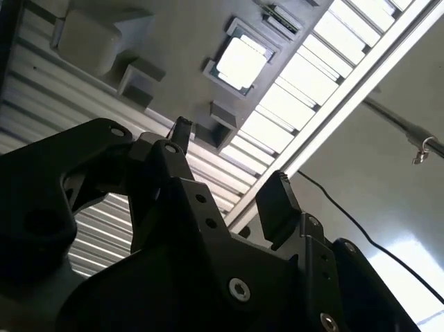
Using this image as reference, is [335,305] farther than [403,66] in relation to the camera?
No

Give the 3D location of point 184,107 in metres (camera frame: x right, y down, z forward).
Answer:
(-0.043, -0.069, 0.323)

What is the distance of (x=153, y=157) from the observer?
9.9cm

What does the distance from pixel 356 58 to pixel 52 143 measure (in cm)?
32.1

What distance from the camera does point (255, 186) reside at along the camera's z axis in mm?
394

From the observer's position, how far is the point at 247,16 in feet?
0.902

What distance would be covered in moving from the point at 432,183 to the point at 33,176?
1.688 m

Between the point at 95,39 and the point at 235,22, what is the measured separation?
156 millimetres

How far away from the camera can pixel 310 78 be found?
0.315 metres

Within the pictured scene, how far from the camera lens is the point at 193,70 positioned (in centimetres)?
30.1

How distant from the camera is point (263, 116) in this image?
33.9cm

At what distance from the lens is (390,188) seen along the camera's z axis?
4.493ft

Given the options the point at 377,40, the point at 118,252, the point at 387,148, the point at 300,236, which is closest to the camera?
the point at 300,236

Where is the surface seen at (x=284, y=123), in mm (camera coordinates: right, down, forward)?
(79, -53, 345)

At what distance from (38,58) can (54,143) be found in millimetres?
287

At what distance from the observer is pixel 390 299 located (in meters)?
0.090

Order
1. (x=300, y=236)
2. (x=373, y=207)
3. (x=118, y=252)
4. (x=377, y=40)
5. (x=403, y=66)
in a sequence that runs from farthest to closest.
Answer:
1. (x=373, y=207)
2. (x=403, y=66)
3. (x=118, y=252)
4. (x=377, y=40)
5. (x=300, y=236)

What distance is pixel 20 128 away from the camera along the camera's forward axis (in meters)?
0.340

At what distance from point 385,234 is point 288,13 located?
1.640 meters

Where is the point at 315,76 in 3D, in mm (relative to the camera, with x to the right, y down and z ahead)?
(109, -103, 314)

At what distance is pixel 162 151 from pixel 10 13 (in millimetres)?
278

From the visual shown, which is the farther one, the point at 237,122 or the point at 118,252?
the point at 118,252

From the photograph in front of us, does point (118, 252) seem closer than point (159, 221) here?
No
